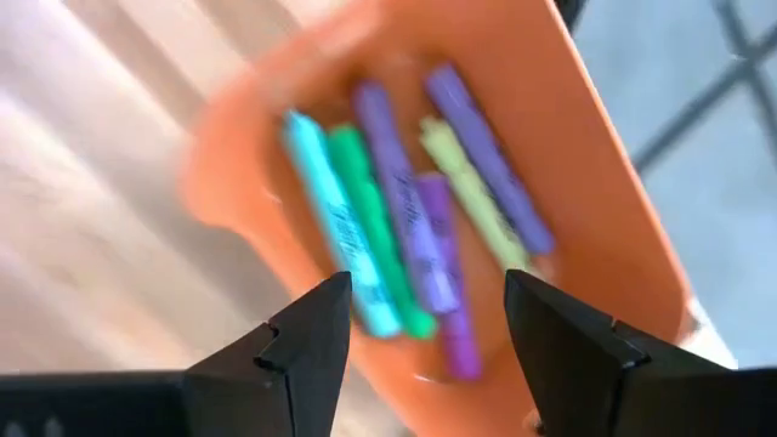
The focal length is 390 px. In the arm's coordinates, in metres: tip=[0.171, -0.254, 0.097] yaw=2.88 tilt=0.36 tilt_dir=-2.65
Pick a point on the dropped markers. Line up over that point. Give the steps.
Dropped markers: pixel (418, 231)
Where the gripper would land: (369, 236)
Error right in the picture: about 0.025 m
Error up in the picture: about 0.002 m
Picture right, in the arm's axes = (cos(yaw), sin(yaw)) = (cos(2.88), sin(2.88)) = (-0.966, 0.259)
Picture up, in the arm's axes = (-sin(yaw), cos(yaw)) = (-0.259, -0.966)
Move = error right * picture right + error up * picture up = 0.025 * (-0.966, 0.259) + 0.002 * (-0.259, -0.966) = (-0.025, 0.005) m
Goal = tip + move = (0.171, -0.254) + (-0.025, 0.005) = (0.146, -0.249) m
Length of the move = sqrt((-0.025)^2 + 0.005^2) = 0.025 m
Lined up before the move (within 0.02 m)? 0.025 >= 0.02, so no
